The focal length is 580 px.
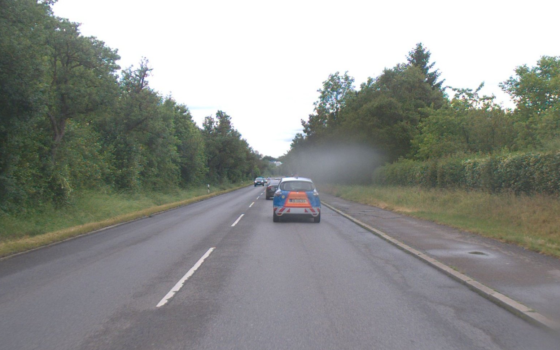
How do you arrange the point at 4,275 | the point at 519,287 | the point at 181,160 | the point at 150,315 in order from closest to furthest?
the point at 150,315
the point at 519,287
the point at 4,275
the point at 181,160

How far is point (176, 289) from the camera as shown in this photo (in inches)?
320

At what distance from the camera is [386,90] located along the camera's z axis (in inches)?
2190

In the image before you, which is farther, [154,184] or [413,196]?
[154,184]

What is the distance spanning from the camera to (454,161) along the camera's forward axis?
27.7 meters

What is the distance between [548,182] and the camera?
1932cm

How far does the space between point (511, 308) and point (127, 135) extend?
108 feet

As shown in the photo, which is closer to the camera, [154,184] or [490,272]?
[490,272]

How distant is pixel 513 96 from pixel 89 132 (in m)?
26.1

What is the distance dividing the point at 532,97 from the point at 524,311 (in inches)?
1214

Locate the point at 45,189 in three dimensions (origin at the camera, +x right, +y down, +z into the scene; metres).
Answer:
(-9.94, 0.57, 24.94)

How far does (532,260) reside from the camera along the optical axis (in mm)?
10067

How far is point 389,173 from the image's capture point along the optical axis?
42923mm

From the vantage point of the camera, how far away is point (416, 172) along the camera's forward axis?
35286mm

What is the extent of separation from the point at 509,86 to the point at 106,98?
25.5 metres

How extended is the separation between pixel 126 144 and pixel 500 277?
3074 centimetres

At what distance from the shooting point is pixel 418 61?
211 ft

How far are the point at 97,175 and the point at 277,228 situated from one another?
17986 millimetres

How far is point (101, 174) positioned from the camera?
33.9m

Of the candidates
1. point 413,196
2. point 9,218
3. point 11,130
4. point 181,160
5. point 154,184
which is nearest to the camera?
point 11,130

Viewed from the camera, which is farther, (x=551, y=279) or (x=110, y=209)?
(x=110, y=209)

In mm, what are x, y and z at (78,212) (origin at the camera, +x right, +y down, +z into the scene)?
(-8208, 1470, 23949)

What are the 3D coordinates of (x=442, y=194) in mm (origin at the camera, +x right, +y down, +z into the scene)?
(7856, 890, 28007)
